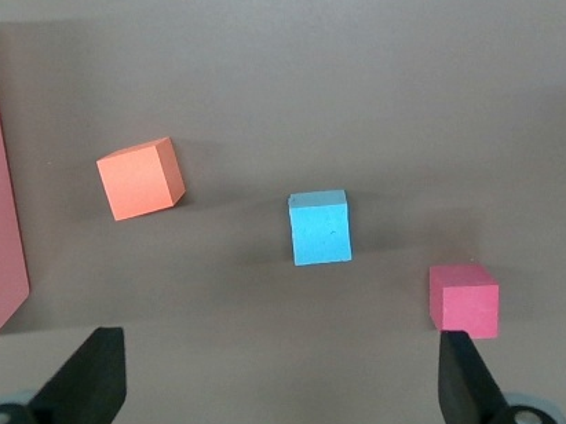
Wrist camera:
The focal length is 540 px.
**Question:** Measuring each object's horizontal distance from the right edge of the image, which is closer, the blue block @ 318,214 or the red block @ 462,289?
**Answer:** the red block

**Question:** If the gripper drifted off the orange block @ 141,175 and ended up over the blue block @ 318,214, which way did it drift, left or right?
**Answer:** right

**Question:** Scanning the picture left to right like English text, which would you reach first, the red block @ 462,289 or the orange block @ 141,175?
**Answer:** the orange block

